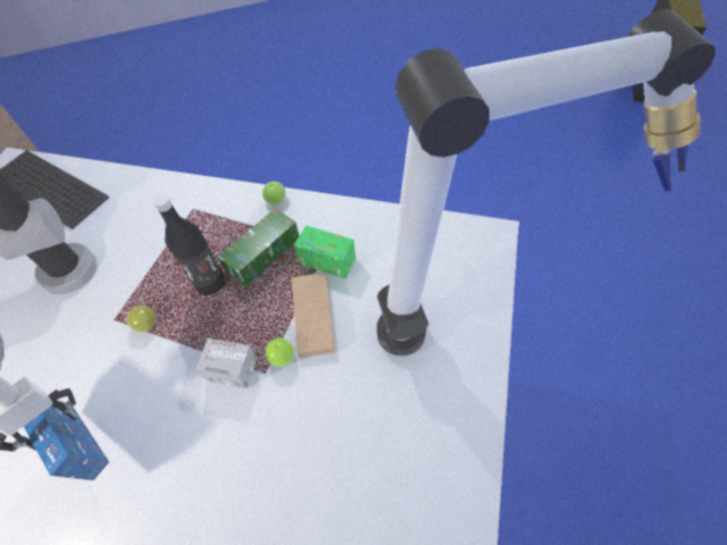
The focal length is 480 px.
**Question:** How far away does the box near (226, 363) sit from the point where this was shot?
**Answer:** Approx. 96.8 cm

**Question:** What depth would a depth sensor at the camera report for the bottle near (190, 249)?
**Answer:** Approx. 98.8 cm

**Question:** Please tell me the depth of the keyboard near (53, 187) as seen from the camera.
**Answer:** Approx. 132.7 cm

**Question:** the depth at the point at (73, 185)?
**Answer:** Approx. 133.3 cm

**Question:** What distance is the point at (280, 362) from the camera at?
**Answer:** Approx. 99.9 cm

**Question:** Given the point at (6, 168) and the point at (298, 323), return the one farther from the camera.
**Answer:** The point at (6, 168)

**Question:** What's farther from the viewpoint: the point at (194, 150) or the point at (269, 348)?
**Answer:** The point at (194, 150)

